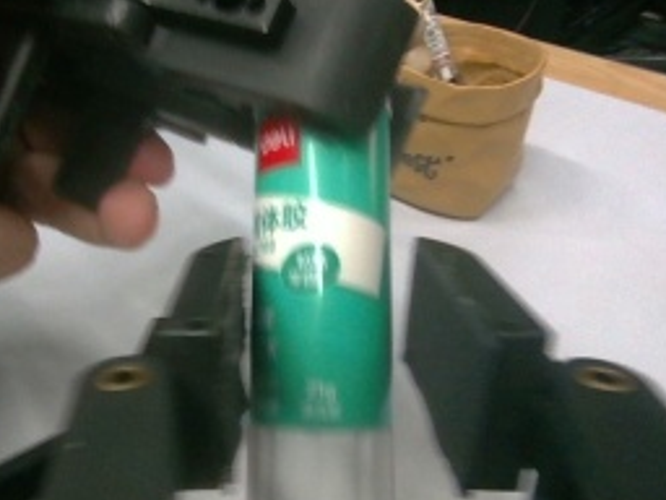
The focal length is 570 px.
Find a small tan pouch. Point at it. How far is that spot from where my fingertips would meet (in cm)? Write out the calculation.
Where the fingertips would meet: pixel (317, 290), depth ~ 11.2 cm
Small tan pouch: pixel (459, 165), depth ~ 27.4 cm
Ahead = object depth - fingertip depth = 27.4 - 11.2 = 16.2 cm
Right of the fingertips ~ 8.2 cm
Down from the fingertips ~ -5.1 cm
Distance = sqrt(ahead**2 + right**2 + down**2) = sqrt(16.2**2 + 8.2**2 + (-5.1)**2) = 18.9 cm
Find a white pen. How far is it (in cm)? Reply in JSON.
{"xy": [443, 58], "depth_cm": 27.7}
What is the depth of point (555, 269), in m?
0.27
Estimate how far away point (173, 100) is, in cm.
14.3
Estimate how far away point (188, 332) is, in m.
0.07
